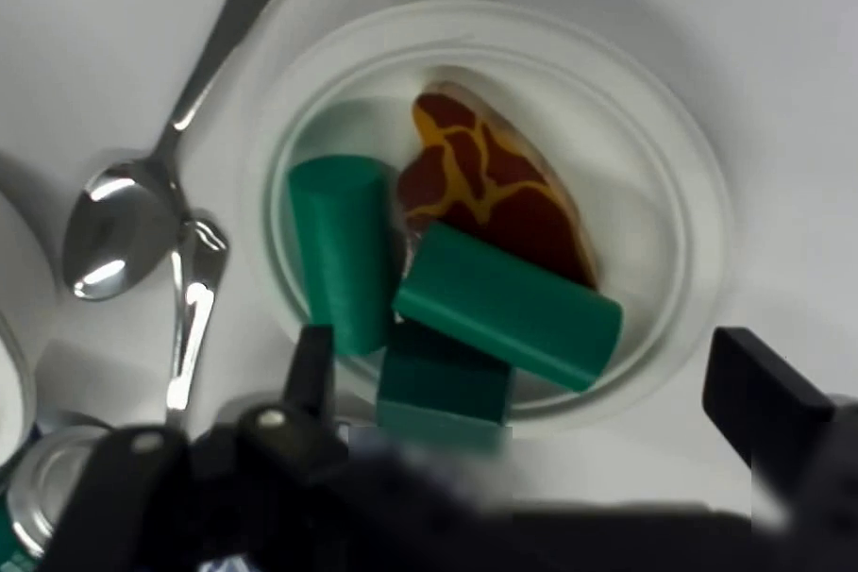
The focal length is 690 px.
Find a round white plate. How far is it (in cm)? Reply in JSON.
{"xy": [704, 214], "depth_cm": 20.1}
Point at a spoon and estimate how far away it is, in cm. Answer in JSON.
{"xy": [124, 224], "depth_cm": 25.0}
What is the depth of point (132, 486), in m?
0.097
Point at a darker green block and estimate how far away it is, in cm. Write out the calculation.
Location: (444, 374)
Opposite edges: (381, 375), (509, 396)
Size in the image = √((509 − 381)² + (396 − 375)²) = 130 px
Real size ≈ 4.2 cm
Depth = focal length × real size ÷ size in the image = 690 × 4.2 ÷ 130 = 22.3 cm
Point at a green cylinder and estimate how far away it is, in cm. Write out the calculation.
Location: (345, 252)
Opposite edges: (337, 154), (349, 354)
Size in the image = √((349 − 337)² + (354 − 154)²) = 200 px
Real size ≈ 6.6 cm
Depth = focal length × real size ÷ size in the image = 690 × 6.6 ÷ 200 = 22.8 cm
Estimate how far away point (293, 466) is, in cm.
10.0
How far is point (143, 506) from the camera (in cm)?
9.3
